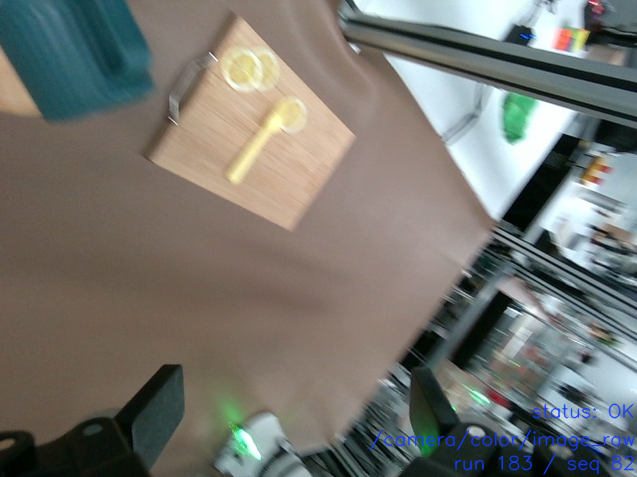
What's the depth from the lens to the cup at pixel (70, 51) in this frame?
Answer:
About 226 mm.
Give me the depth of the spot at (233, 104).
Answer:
Somewhere near 588 mm.
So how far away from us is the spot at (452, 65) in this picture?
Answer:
Estimated at 519 mm.
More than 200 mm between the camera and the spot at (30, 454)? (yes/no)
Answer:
no
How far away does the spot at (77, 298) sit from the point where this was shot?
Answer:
The depth is 601 mm.
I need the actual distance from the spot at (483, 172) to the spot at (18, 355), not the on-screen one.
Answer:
Close to 1302 mm.
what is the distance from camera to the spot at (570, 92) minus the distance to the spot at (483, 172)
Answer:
Roughly -882 mm.
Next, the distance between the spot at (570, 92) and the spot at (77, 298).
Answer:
Around 726 mm, point to point.
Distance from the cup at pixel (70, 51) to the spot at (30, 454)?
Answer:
That's roughly 222 mm.
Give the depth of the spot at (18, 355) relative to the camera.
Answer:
About 585 mm from the camera.
